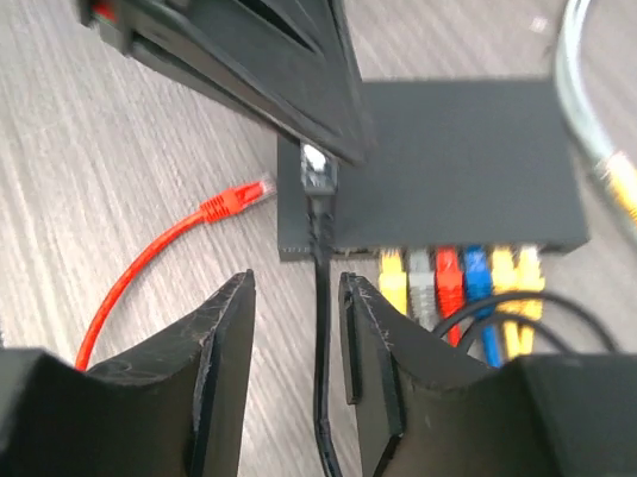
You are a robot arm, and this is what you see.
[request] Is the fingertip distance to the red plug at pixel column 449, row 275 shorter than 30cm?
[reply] Yes
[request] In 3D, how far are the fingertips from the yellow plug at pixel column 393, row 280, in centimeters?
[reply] 9.4cm
